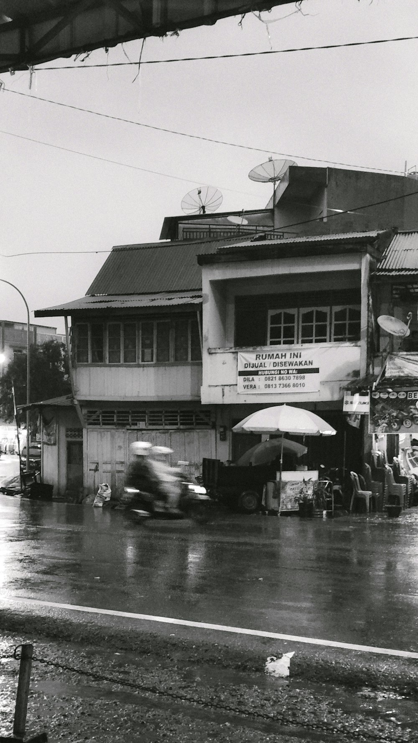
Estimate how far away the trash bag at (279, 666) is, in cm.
615.6
